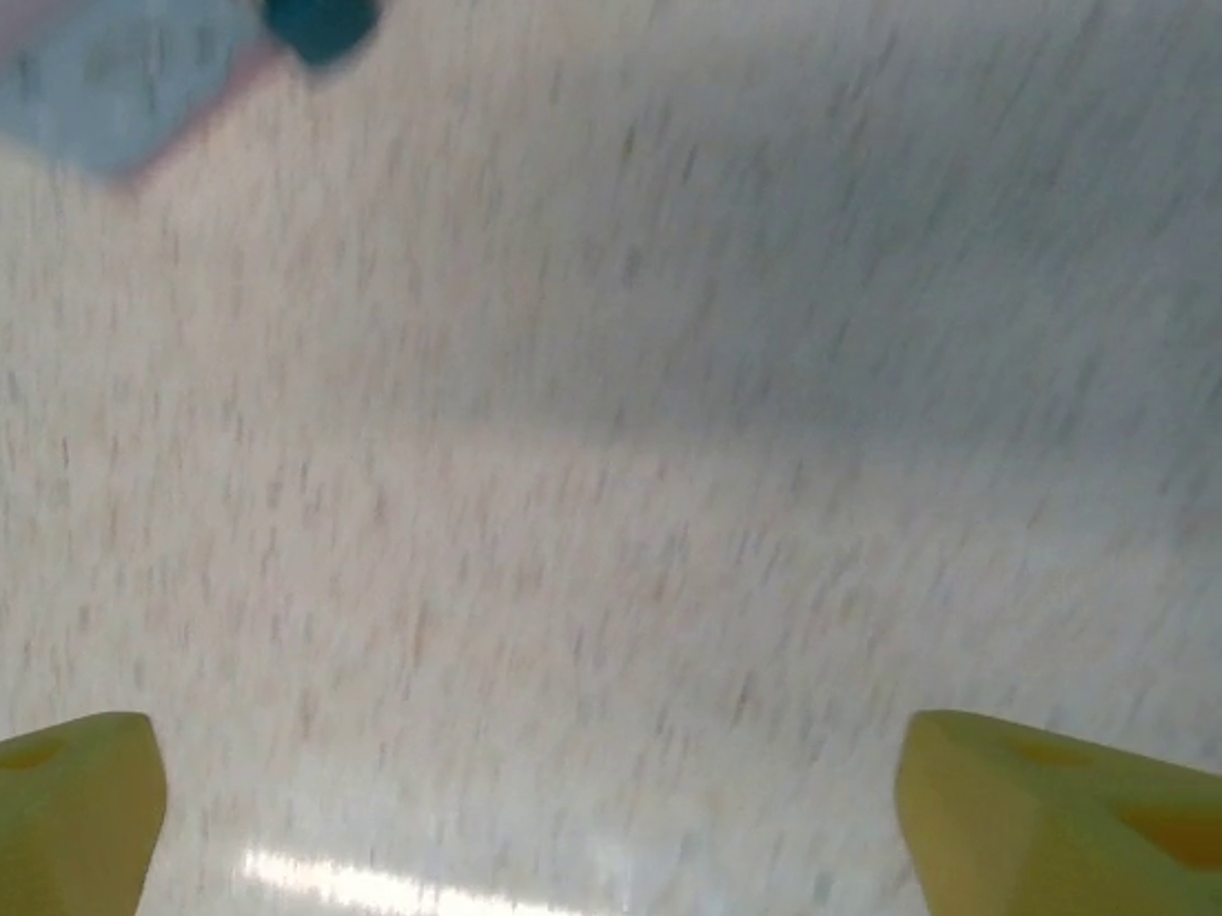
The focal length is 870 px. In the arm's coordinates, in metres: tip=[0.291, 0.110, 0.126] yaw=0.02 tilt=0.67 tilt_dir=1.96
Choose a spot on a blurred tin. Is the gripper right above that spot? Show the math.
Blurred tin: pixel (25, 3)
Going straight down, the gripper lands at: (661, 655)
Error right in the image ≈ -0.120 m
Error up in the image ≈ 0.140 m
Image right, in the arm's axes = (cos(yaw), sin(yaw)) = (cos(0.02), sin(0.02)) = (1.000, 0.020)
Image up, in the arm's axes = (-sin(yaw), cos(yaw)) = (-0.020, 1.000)
Move = error right · image right + error up · image up = -0.120 · (1.000, 0.020) + 0.140 · (-0.020, 1.000) = (-0.123, 0.138) m
New position = tip + move = (0.291, 0.110) + (-0.123, 0.138) = (0.168, 0.248) m
Length of the move = √((-0.123)² + 0.138²) = 0.185 m
Lined up (within 0.02 m)? 0.185 ≥ 0.02, so no
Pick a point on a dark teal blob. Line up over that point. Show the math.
Dark teal blob: pixel (318, 14)
Going straight down, the gripper lands at: (661, 655)
Error right in the image ≈ -0.074 m
Error up in the image ≈ 0.157 m
Image right, in the arm's axes = (cos(yaw), sin(yaw)) = (cos(0.02), sin(0.02)) = (1.000, 0.020)
Image up, in the arm's axes = (-sin(yaw), cos(yaw)) = (-0.020, 1.000)
Move = error right · image right + error up · image up = -0.074 · (1.000, 0.020) + 0.157 · (-0.020, 1.000) = (-0.077, 0.156) m
New position = tip + move = (0.291, 0.110) + (-0.077, 0.156) = (0.214, 0.266) m
Length of the move = √((-0.077)² + 0.156²) = 0.174 m
Lined up before the move (within 0.02 m)? 0.174 ≥ 0.02, so no
